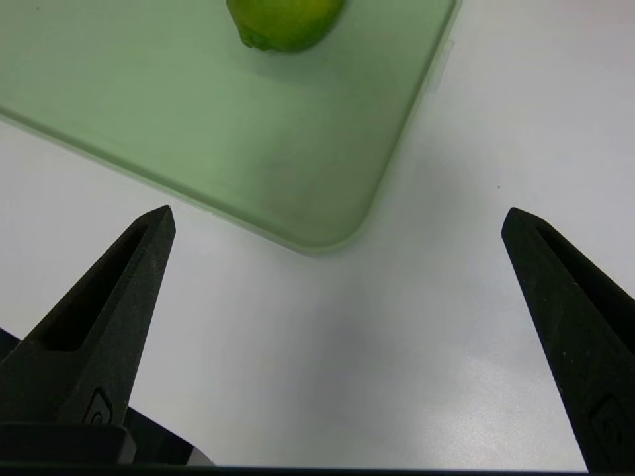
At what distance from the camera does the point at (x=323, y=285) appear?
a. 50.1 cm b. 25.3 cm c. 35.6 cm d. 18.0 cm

b. 25.3 cm

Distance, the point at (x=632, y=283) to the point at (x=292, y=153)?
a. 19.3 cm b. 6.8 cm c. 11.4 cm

a. 19.3 cm

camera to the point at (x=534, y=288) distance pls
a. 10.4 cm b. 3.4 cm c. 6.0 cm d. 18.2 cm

a. 10.4 cm

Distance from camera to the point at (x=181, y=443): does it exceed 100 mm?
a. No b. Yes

b. Yes

